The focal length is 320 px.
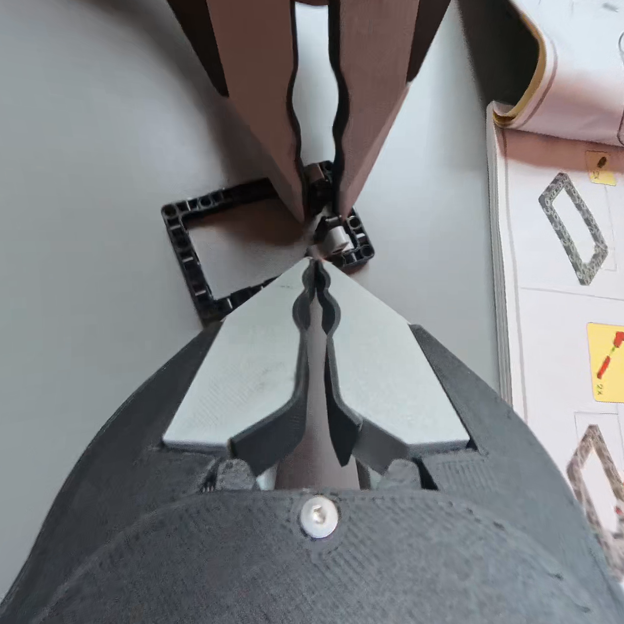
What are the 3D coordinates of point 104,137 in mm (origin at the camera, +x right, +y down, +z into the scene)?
(-98, -84, 150)

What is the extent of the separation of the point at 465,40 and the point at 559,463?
25.7cm

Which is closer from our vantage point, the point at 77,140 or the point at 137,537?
the point at 137,537

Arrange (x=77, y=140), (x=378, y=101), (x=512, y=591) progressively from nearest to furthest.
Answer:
(x=512, y=591), (x=378, y=101), (x=77, y=140)

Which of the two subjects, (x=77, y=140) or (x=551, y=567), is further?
(x=77, y=140)

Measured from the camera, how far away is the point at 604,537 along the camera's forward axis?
16.3 centimetres

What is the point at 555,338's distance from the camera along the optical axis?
0.574ft

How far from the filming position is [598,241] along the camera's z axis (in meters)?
0.189

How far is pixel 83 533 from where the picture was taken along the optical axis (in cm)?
5.4

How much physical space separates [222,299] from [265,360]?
0.225ft

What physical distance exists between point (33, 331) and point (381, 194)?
6.79 inches

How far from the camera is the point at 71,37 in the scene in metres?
0.154

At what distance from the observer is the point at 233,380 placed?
3.11 inches

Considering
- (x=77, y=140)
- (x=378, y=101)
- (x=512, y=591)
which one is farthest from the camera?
(x=77, y=140)

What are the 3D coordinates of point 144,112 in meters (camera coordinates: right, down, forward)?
(-0.083, -0.100, 0.156)

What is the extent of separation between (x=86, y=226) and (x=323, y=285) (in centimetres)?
11.0

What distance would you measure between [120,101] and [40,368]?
0.128 metres

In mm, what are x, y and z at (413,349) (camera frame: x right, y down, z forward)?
(28, 10, 88)

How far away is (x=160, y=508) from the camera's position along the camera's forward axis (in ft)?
0.174

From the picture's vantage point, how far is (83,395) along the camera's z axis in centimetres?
13.5

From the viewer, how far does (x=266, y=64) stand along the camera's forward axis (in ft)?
0.334

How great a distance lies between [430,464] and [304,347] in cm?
4.2
